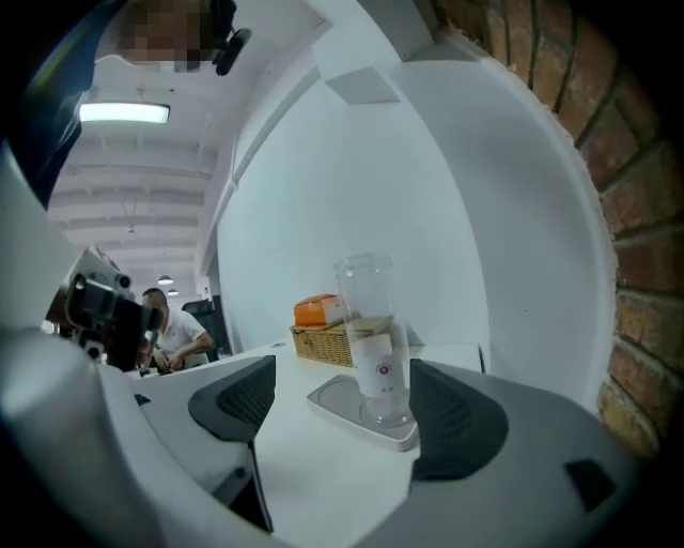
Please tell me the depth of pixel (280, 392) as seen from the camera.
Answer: 29.9 cm
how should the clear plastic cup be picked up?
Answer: grip it gently around the sides and keep it upright so the thin plastic doesn't get crushed or tip over.
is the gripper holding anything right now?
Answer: doesn't look like it, the jaws are open around a clear cup
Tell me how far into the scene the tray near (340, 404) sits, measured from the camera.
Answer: 22.9 cm
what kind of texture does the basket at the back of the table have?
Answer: a woven wicker texture
